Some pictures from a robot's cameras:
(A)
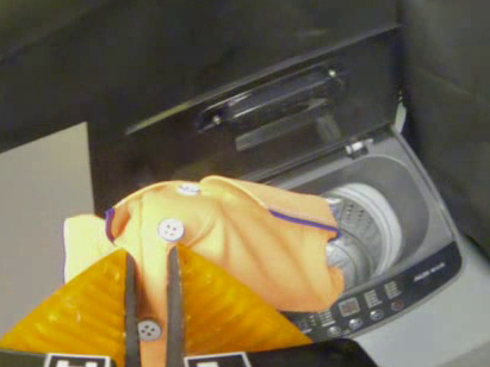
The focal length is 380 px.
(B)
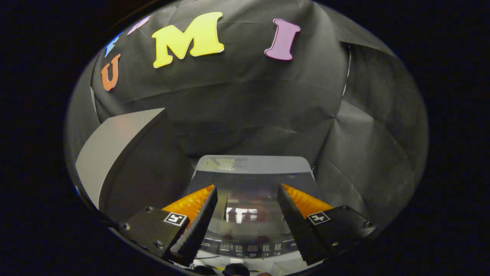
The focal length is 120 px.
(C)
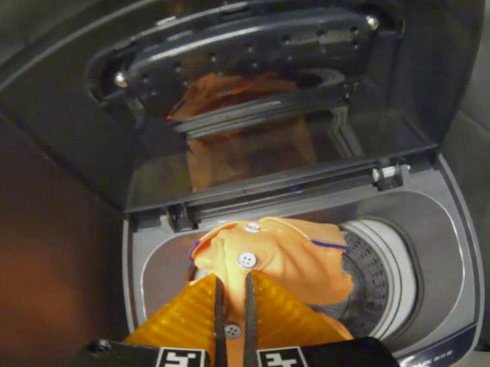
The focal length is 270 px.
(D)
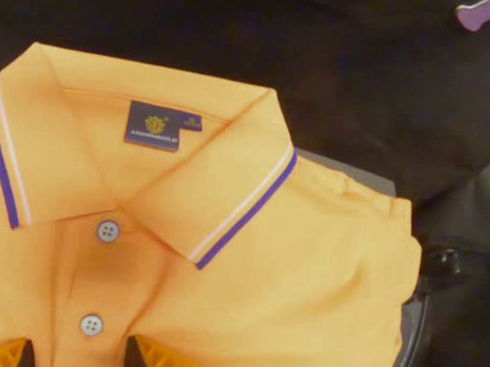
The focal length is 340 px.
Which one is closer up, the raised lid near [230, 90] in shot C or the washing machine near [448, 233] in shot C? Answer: raised lid
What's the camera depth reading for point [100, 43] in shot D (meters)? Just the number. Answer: 0.511
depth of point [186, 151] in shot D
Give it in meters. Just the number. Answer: 0.195
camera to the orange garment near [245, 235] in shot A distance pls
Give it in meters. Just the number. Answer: 0.164
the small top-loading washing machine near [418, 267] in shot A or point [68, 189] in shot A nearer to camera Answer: point [68, 189] in shot A
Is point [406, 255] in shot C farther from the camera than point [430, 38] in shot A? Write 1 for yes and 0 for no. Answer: 0
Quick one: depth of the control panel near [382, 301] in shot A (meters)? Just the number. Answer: 0.467
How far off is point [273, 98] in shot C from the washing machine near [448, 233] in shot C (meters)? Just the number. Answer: 0.214
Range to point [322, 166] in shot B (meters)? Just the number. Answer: 0.649
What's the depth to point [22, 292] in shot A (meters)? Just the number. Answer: 0.318
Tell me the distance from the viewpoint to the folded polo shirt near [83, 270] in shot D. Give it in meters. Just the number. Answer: 0.141
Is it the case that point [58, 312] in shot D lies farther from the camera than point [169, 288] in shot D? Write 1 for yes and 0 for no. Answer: 0
